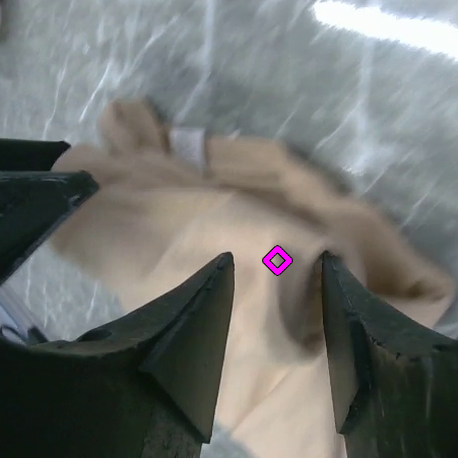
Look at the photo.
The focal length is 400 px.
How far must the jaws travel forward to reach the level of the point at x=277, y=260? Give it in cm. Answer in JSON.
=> {"result_cm": 0.8}
